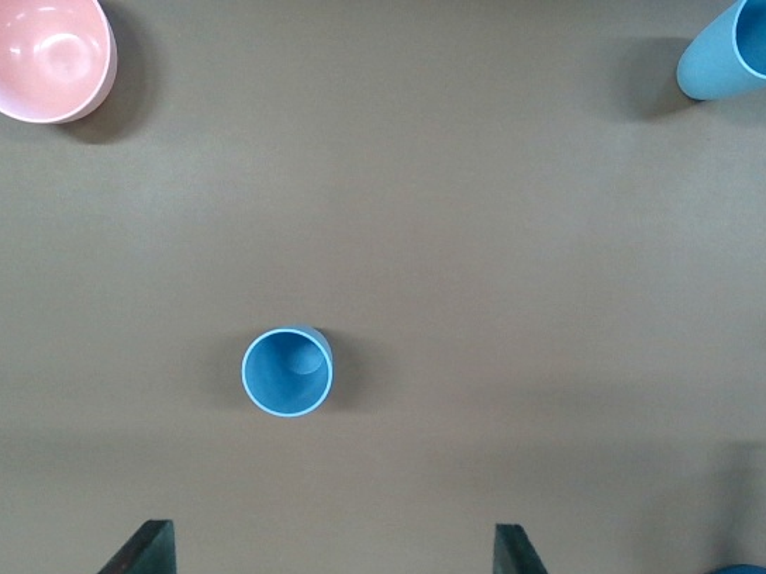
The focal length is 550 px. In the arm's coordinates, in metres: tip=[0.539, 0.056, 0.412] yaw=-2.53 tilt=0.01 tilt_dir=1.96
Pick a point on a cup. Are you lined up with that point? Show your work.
Cup: pixel (289, 362)
Going straight down, the gripper lands at: (362, 346)
Gap right in the picture: about -0.077 m
Gap up in the picture: about -0.016 m
Picture right, in the arm's axes = (cos(yaw), sin(yaw)) = (cos(-2.53), sin(-2.53)) = (-0.819, -0.574)
Picture up, in the arm's axes = (-sin(yaw), cos(yaw)) = (0.574, -0.819)
Move = gap right * picture right + gap up * picture up = -0.077 * (-0.819, -0.574) + (-0.016) * (0.574, -0.819) = (0.054, 0.057) m
Goal = tip + move = (0.539, 0.056) + (0.054, 0.057) = (0.593, 0.113) m
Distance to move = sqrt(0.054^2 + 0.057^2) = 0.079 m
Lined up (within 0.02 m)? 0.079 >= 0.02, so no
